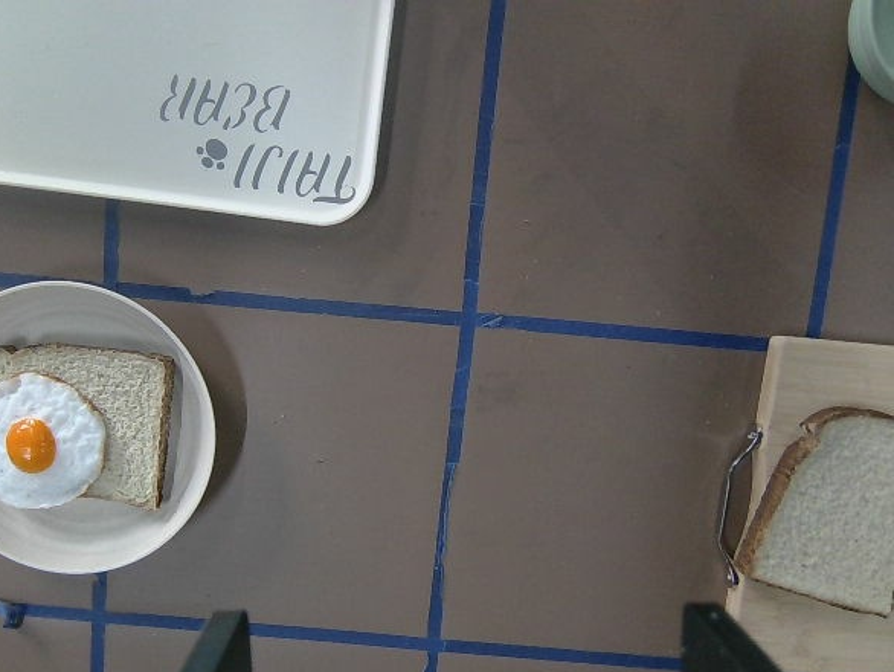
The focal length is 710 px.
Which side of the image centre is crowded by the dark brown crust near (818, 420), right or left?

right

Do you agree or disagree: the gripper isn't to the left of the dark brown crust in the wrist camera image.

disagree

